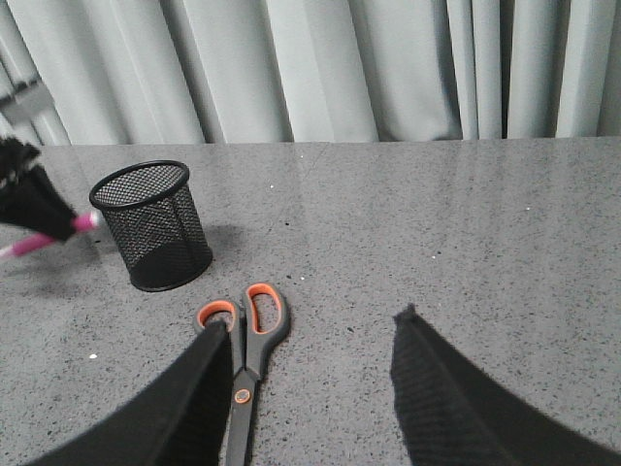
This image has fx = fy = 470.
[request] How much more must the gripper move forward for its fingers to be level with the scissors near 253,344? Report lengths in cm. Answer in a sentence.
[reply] In the pointing direction, the distance still to close between the jaws and the scissors near 253,344 is 20.7 centimeters.
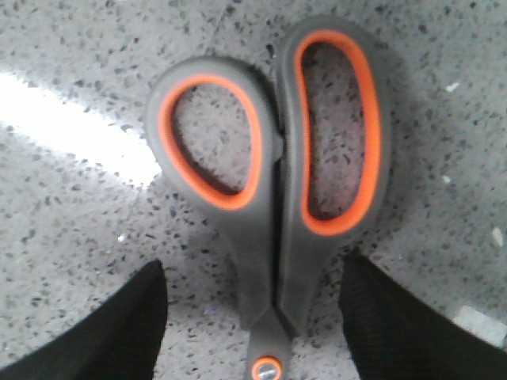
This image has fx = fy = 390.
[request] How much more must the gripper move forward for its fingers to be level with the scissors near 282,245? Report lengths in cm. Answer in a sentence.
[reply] In the pointing direction, the distance still to close between the jaws and the scissors near 282,245 is 1.6 centimeters.
